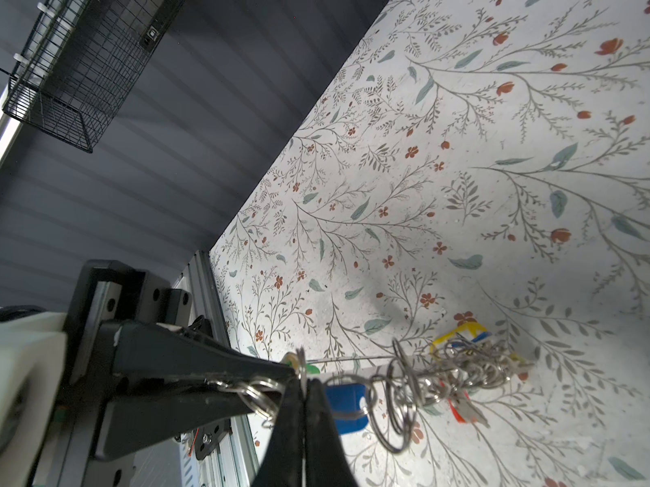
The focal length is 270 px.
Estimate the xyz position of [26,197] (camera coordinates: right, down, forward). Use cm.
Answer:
(-53.5, -7.8, 45.0)

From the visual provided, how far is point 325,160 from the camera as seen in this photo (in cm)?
45.6

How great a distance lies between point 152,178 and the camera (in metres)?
0.535

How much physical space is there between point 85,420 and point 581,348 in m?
0.280

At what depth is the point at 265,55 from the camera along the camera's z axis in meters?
0.530

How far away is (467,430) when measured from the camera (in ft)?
0.704

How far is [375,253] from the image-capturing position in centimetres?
32.5

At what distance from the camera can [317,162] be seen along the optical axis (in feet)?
1.538

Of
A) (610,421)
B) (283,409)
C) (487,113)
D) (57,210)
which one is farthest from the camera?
(57,210)

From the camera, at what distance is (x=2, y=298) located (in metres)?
0.505

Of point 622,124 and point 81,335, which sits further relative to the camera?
point 622,124

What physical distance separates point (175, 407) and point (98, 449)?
28mm

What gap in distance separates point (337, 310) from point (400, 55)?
381mm

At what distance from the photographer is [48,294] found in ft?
1.785

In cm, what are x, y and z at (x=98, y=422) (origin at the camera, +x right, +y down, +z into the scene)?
(-9.0, 6.7, 10.4)

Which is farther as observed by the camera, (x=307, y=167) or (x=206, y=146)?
(x=206, y=146)

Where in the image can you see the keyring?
(457,370)

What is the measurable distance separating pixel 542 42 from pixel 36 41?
25.27 inches
